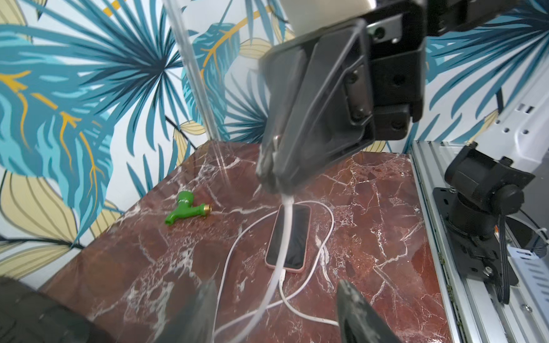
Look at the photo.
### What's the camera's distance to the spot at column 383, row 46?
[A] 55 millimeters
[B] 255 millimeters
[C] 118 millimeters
C

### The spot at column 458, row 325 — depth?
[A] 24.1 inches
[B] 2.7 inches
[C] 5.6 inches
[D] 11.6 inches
D

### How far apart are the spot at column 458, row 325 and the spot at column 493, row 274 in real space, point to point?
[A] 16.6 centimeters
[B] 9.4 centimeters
B

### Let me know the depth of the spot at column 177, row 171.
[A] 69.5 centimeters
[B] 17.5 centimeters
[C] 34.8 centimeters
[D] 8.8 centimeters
A

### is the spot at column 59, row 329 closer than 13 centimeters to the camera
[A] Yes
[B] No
B

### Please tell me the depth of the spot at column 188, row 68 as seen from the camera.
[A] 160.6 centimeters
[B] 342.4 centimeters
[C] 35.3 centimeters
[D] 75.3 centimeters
D

